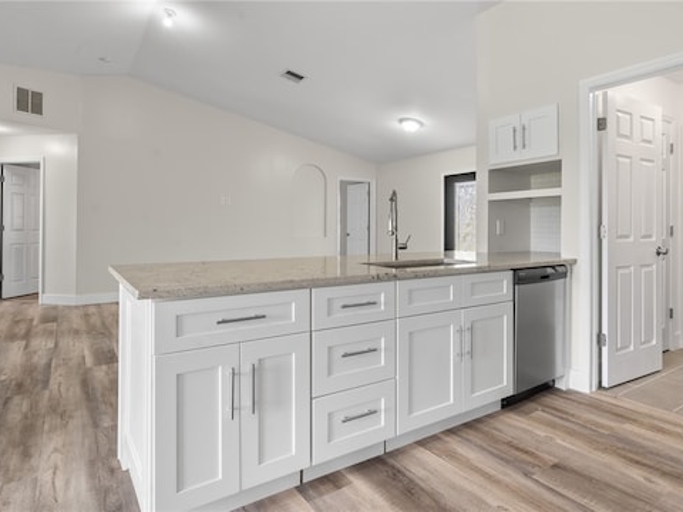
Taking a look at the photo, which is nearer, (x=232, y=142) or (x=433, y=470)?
(x=433, y=470)

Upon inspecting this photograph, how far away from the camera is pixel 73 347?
164 inches

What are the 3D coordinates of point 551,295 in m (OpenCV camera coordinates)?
(1.33, 0.25, 2.89)

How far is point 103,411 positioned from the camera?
2712 millimetres

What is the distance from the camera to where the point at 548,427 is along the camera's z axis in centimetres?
242

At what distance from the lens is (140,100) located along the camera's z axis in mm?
6398

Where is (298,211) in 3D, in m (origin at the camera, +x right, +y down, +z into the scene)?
(-0.73, -0.76, 7.95)

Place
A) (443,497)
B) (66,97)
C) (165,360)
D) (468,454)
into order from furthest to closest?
1. (66,97)
2. (468,454)
3. (443,497)
4. (165,360)

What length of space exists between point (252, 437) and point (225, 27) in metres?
4.13

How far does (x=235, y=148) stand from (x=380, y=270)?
18.1ft

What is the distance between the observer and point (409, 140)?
6601mm

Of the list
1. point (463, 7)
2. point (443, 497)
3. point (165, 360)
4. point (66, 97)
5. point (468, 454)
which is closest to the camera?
point (165, 360)

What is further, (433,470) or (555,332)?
(555,332)

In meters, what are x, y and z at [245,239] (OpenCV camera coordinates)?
(-1.47, -0.25, 7.17)

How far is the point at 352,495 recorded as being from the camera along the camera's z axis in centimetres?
181

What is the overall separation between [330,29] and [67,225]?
4.48 m

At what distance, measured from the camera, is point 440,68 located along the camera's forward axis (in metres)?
4.47

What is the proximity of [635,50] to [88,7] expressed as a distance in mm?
4608

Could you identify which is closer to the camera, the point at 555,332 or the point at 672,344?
the point at 555,332

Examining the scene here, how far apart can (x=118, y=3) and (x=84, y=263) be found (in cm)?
331

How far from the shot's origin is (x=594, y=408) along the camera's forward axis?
2.66m

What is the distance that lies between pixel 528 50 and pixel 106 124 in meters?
5.36

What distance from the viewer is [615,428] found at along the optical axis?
239cm
